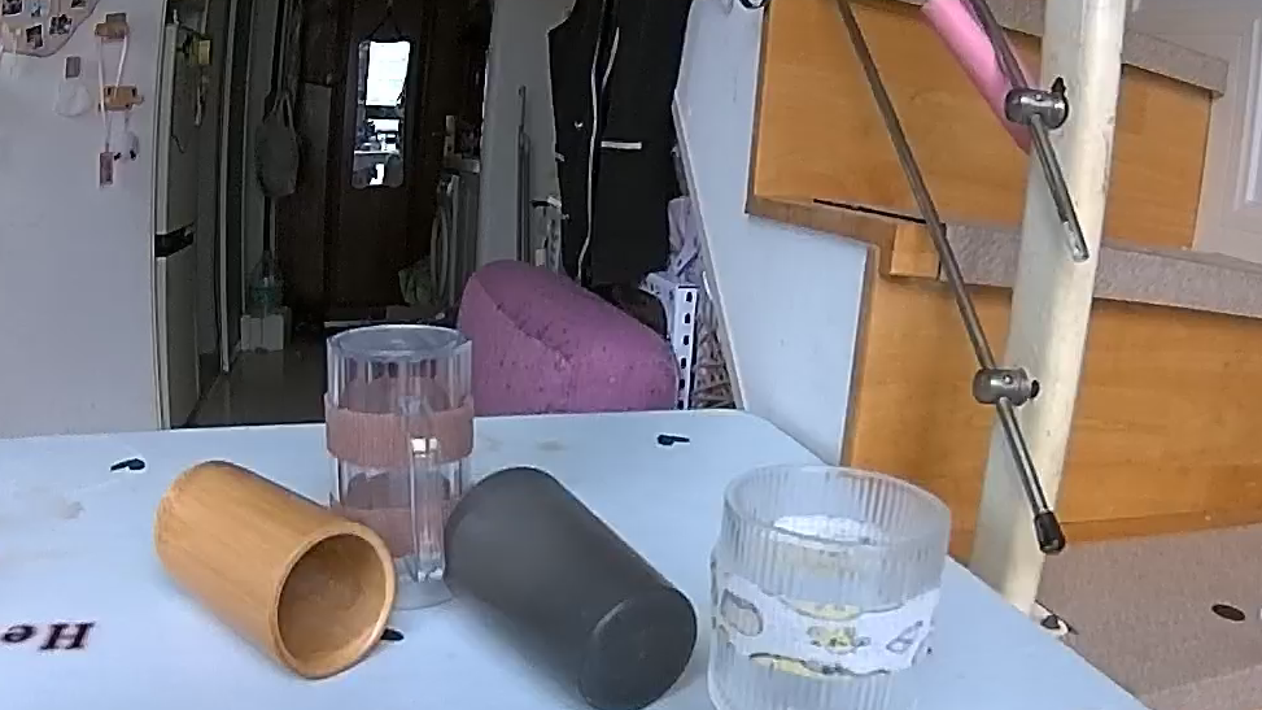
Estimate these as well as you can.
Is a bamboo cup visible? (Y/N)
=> Y.
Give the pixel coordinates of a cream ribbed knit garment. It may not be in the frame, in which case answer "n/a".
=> n/a
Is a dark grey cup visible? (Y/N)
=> Y.
